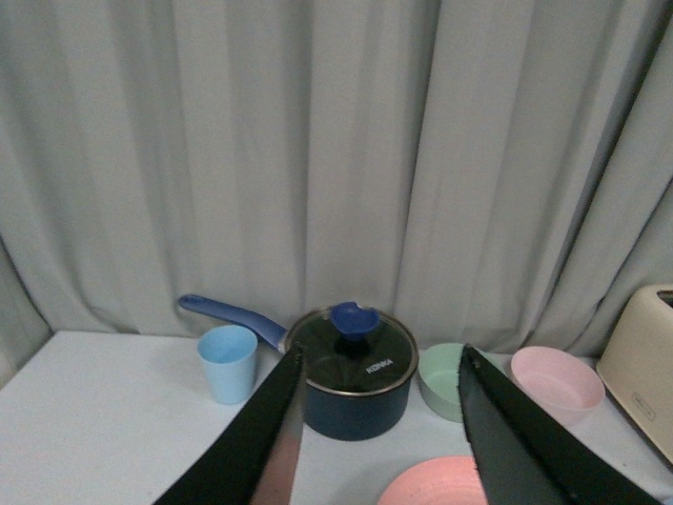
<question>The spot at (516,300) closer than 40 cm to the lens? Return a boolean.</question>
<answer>false</answer>
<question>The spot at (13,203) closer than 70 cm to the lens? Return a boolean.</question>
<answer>true</answer>
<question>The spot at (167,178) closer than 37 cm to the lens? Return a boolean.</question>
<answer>false</answer>
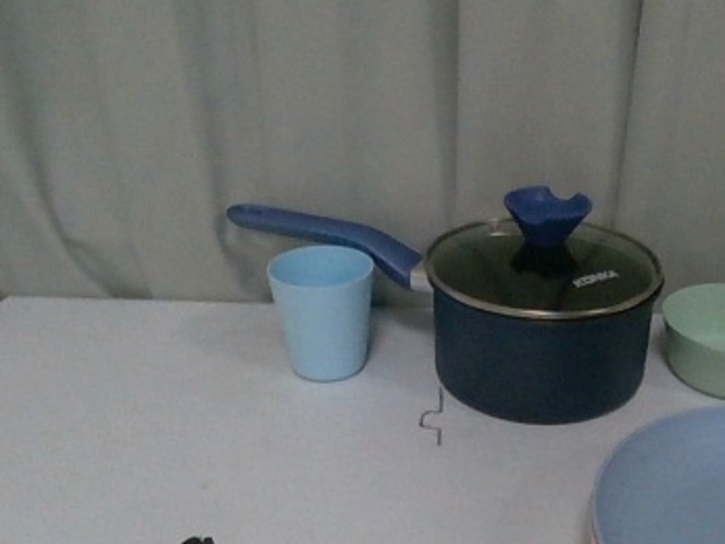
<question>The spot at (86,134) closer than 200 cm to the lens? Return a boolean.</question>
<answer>true</answer>
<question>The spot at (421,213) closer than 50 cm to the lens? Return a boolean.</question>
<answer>false</answer>
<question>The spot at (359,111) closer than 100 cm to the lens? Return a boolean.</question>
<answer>true</answer>
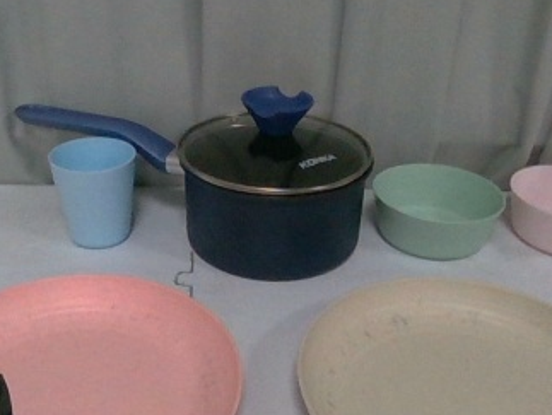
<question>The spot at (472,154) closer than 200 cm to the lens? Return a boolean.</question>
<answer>true</answer>
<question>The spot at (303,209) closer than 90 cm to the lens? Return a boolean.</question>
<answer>true</answer>
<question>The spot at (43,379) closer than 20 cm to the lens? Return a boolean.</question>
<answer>false</answer>
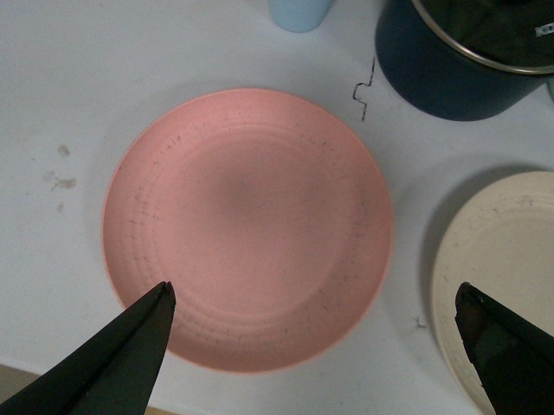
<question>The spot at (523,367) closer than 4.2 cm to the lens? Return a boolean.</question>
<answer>false</answer>
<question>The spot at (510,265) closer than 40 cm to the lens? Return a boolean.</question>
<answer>true</answer>
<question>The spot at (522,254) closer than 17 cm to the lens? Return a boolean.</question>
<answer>false</answer>
